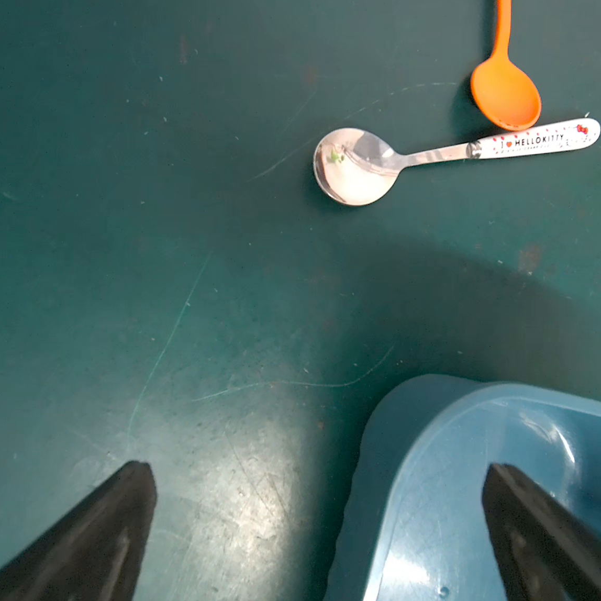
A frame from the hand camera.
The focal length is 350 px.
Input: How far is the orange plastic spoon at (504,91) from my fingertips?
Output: My estimate: 20.8 centimeters.
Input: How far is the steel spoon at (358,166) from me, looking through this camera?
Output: Roughly 17.0 centimeters.
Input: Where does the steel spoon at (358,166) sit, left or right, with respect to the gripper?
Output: That's right.
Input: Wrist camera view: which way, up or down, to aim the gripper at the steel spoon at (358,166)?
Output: Up, in the camera frame.
